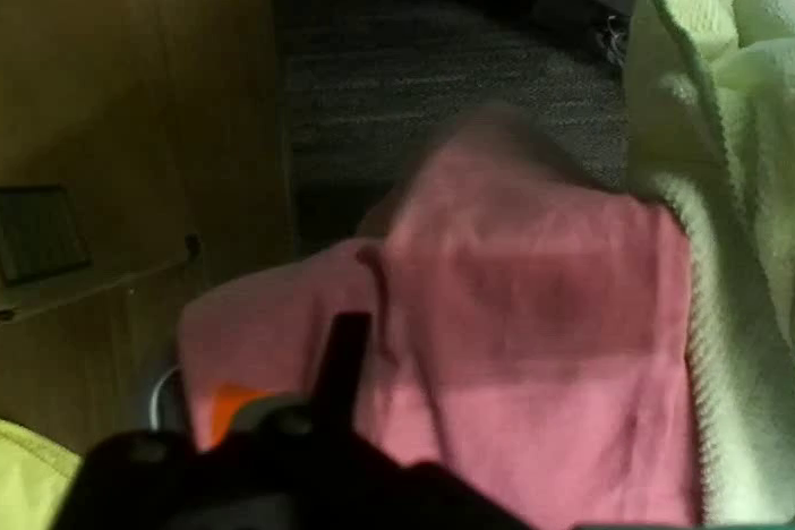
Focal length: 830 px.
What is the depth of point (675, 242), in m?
0.194
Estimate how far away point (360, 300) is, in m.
0.205
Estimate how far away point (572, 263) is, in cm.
19.7
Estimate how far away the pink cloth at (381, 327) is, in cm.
20.0
